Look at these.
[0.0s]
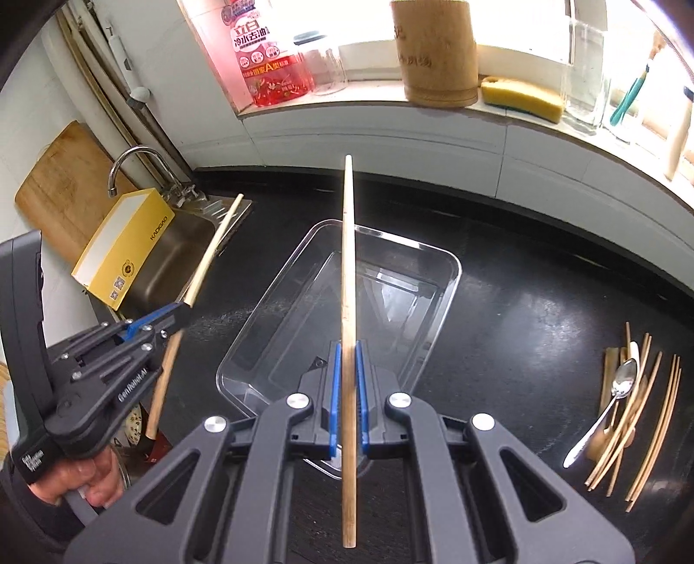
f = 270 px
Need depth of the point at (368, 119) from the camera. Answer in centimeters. 31.6 centimeters.
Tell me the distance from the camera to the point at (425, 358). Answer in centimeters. 28.2 centimeters.
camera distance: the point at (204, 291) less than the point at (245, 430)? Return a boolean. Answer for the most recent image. False
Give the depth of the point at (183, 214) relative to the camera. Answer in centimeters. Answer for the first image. 57.8 centimeters.
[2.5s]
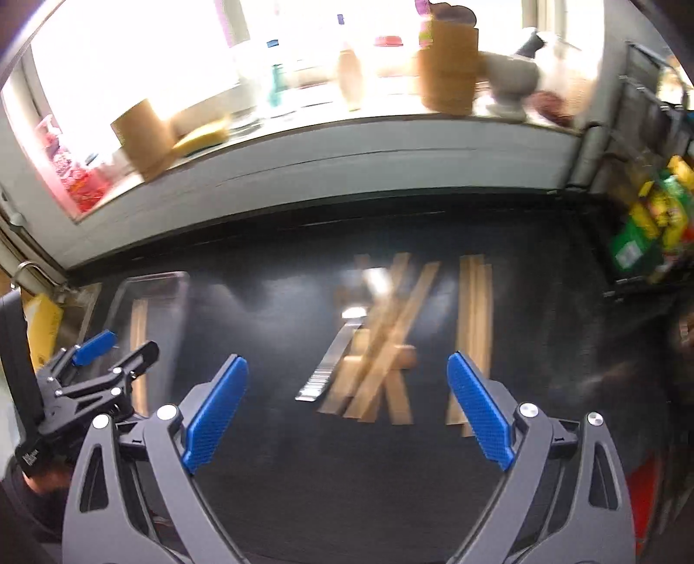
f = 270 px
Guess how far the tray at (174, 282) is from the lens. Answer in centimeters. 38.9 centimeters.
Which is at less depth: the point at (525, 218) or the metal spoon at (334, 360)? The metal spoon at (334, 360).
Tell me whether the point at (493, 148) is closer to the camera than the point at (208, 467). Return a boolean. False
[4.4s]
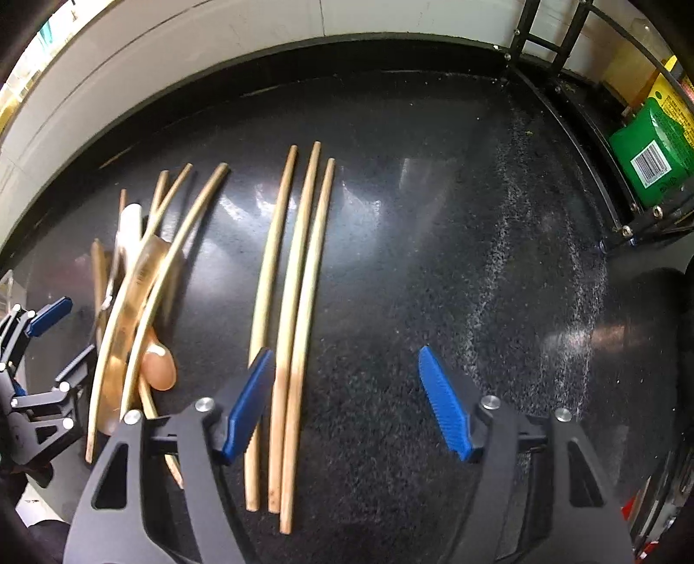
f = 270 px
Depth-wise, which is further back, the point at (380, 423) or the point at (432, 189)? The point at (432, 189).
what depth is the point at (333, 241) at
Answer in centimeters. 15.2 centimeters.
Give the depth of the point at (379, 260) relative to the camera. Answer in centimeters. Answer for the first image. 35.7 centimeters.
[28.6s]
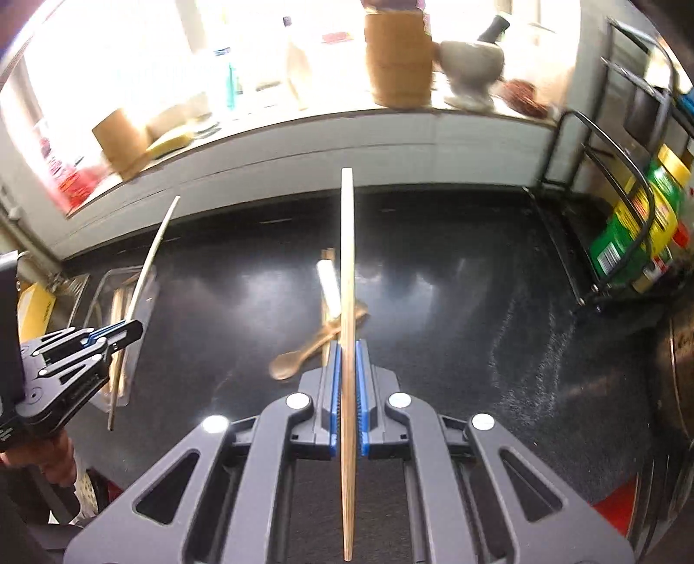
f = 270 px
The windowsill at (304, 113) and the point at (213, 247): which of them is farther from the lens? The point at (213, 247).
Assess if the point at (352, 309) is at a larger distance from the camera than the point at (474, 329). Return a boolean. False
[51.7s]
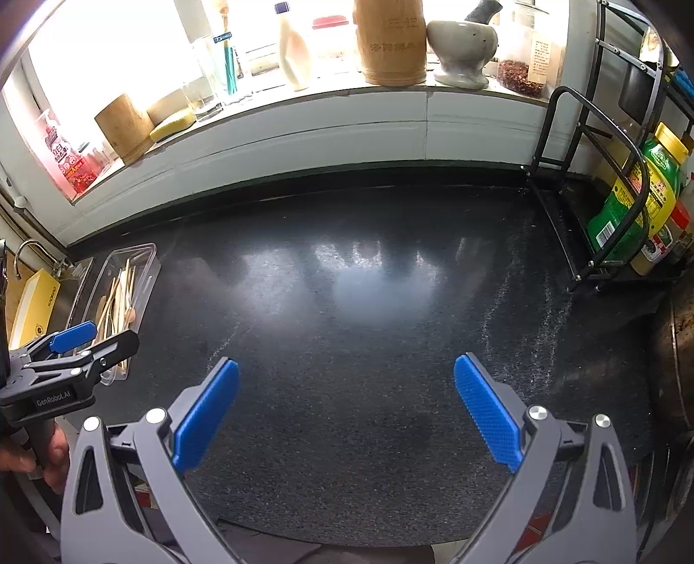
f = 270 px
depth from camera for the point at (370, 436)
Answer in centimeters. 24.9 centimeters.
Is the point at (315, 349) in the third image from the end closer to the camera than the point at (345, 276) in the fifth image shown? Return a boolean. True
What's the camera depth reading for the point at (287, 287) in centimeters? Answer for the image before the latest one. 37.3 centimeters.
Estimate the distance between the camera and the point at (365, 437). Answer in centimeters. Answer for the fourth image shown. 6.4 centimeters.
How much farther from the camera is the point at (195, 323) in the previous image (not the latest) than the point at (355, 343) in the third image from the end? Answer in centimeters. 22.3 centimeters.
